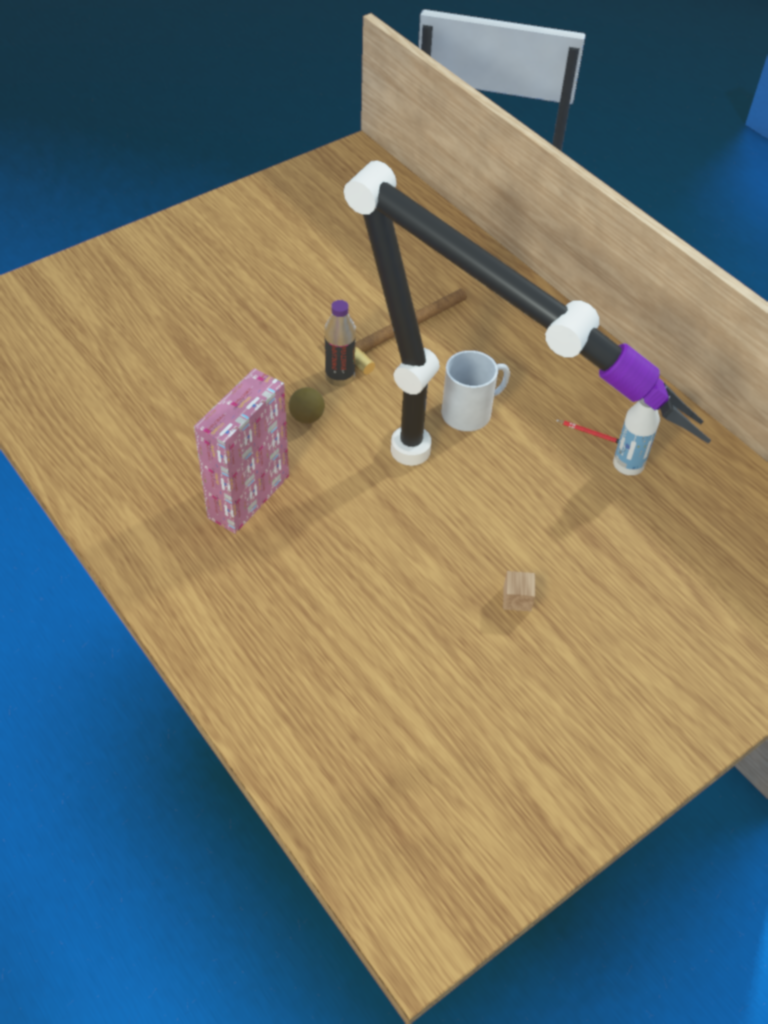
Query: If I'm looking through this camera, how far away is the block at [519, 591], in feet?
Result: 5.7 ft.
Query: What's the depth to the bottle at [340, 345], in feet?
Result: 6.5 ft.
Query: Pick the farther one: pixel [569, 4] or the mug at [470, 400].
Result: Pixel [569, 4].
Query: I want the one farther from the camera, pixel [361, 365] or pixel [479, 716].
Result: Pixel [361, 365].
